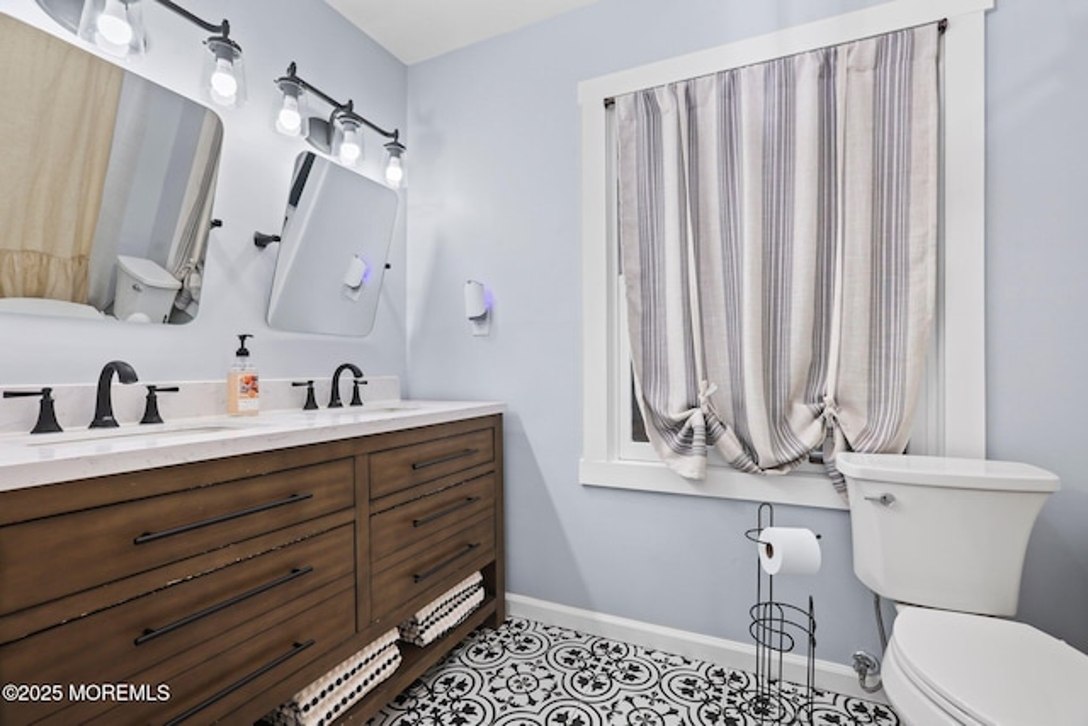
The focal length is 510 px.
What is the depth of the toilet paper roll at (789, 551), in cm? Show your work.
Edges: (758, 551), (821, 551)
Physical size ≈ 16.5 cm
Apparent size = 821 - 758 = 63 px
Depth = focal length × physical size / apparent size = 510 × 16.5 / 63 = 133.6 cm
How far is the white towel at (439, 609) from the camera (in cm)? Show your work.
Edges: (403, 640), (484, 586)
Physical size ≈ 34.8 cm
Apparent size = √((484 - 403)² + (640 - 586)²) = 97 px
Depth = focal length × physical size / apparent size = 510 × 34.8 / 97 = 183.0 cm
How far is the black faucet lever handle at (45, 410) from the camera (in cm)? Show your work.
Edges: (3, 392), (62, 432)
Physical size ≈ 17.2 cm
Apparent size = √((62 - 3)² + (432 - 392)²) = 71 px
Depth = focal length × physical size / apparent size = 510 × 17.2 / 71 = 123.5 cm
